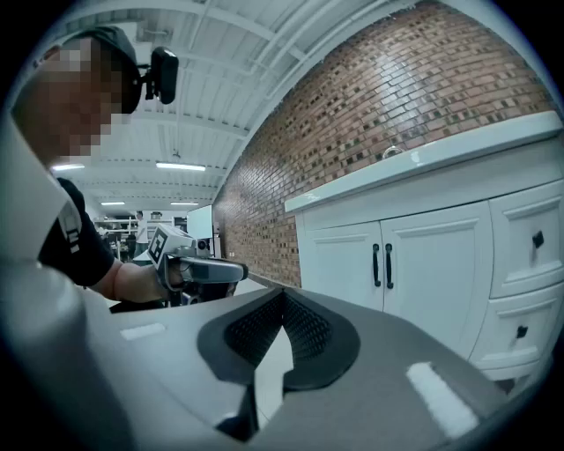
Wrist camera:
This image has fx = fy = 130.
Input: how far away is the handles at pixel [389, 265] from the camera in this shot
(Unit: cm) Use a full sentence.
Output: The distance from the camera to the handles at pixel [389, 265] is 29.5 cm.
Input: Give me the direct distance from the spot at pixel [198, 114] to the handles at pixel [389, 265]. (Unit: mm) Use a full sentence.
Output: The distance from the spot at pixel [198, 114] to the handles at pixel [389, 265] is 3128 mm.
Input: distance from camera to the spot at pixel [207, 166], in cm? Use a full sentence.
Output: The camera is separated from the spot at pixel [207, 166] by 342.1 cm.
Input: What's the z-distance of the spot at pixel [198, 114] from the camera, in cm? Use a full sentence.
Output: The range from the camera to the spot at pixel [198, 114] is 175.7 cm.
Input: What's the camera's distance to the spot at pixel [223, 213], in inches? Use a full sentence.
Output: From the viewpoint of this photo, the spot at pixel [223, 213] is 147.2 in away.
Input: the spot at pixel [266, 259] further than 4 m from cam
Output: No
